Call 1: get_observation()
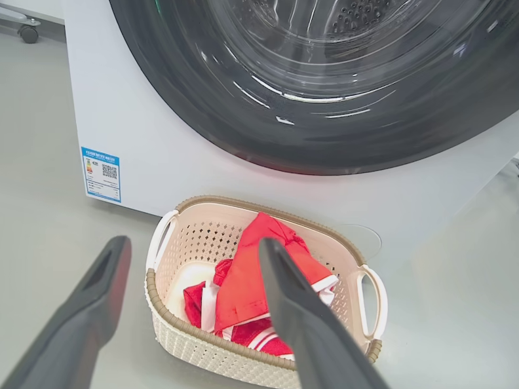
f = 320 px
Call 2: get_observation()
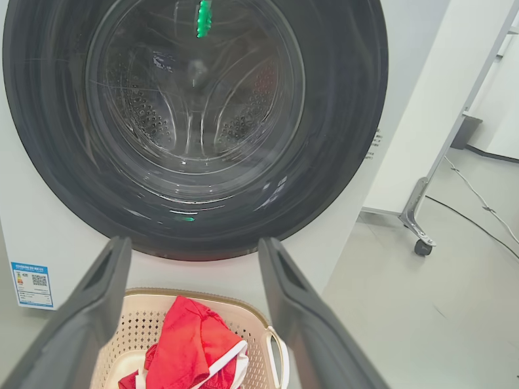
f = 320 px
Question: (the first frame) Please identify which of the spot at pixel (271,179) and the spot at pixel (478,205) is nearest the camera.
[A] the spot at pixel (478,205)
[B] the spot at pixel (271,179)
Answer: B

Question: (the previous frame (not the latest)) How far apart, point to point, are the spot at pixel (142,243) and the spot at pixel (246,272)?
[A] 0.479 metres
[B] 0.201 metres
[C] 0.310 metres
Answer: B

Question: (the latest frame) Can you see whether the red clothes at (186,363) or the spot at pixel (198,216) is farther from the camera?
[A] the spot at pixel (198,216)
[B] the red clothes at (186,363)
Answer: A

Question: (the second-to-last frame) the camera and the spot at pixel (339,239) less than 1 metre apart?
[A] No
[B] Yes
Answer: B

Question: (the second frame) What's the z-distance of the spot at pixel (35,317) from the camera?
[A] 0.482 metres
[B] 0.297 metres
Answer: A

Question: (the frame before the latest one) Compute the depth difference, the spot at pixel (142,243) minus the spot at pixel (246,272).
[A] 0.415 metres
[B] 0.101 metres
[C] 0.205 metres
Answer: B

